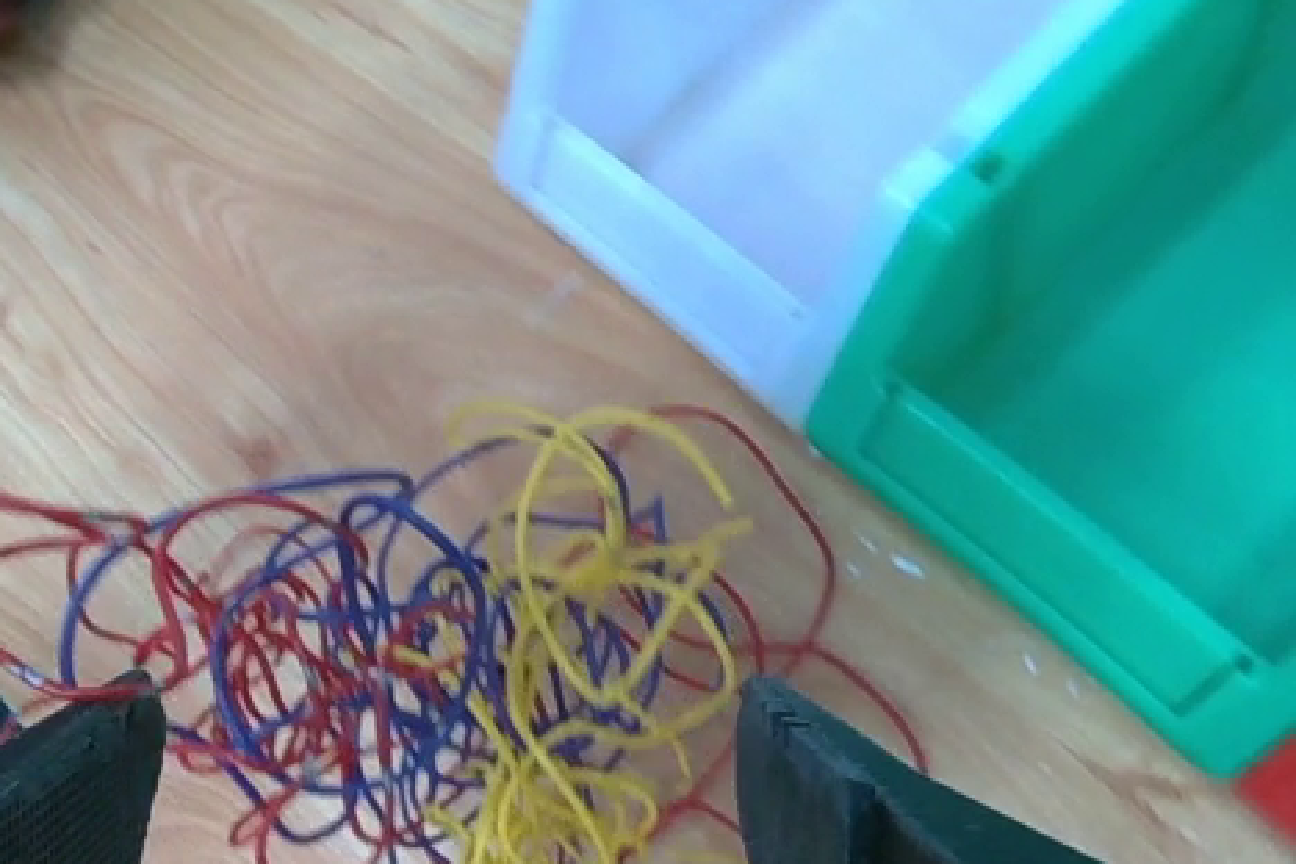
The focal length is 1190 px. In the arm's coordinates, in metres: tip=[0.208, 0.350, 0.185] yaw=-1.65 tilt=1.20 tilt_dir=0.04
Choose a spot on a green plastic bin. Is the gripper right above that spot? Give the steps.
Green plastic bin: pixel (1264, 347)
Going straight down, the gripper lands at: (681, 824)
Offset right in the image ≈ 0.152 m
Offset up in the image ≈ 0.111 m
Image right, in the arm's axes = (cos(yaw), sin(yaw)) = (cos(-1.65), sin(-1.65)) = (-0.079, -0.997)
Image up, in the arm's axes = (-sin(yaw), cos(yaw)) = (0.997, -0.079)
Move = offset right × image right + offset up × image up = 0.152 × (-0.079, -0.997) + 0.111 × (0.997, -0.079) = (0.099, -0.160) m
Goal = tip + move = (0.208, 0.350) + (0.099, -0.160) = (0.307, 0.190) m
Length of the move = √(0.099² + (-0.160)²) = 0.188 m
Lined up (within 0.02 m)? 0.188 ≥ 0.02, so no
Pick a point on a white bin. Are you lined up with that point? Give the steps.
White bin: pixel (782, 51)
Going straight down, the gripper lands at: (681, 824)
Offset right in the image ≈ 0.042 m
Offset up in the image ≈ 0.227 m
Image right, in the arm's axes = (cos(yaw), sin(yaw)) = (cos(-1.65), sin(-1.65)) = (-0.079, -0.997)
Image up, in the arm's axes = (-sin(yaw), cos(yaw)) = (0.997, -0.079)
Move = offset right × image right + offset up × image up = 0.042 × (-0.079, -0.997) + 0.227 × (0.997, -0.079) = (0.223, -0.060) m
Goal = tip + move = (0.208, 0.350) + (0.223, -0.060) = (0.431, 0.290) m
Length of the move = √(0.223² + (-0.060)²) = 0.231 m
Lined up (within 0.02 m)? 0.231 ≥ 0.02, so no
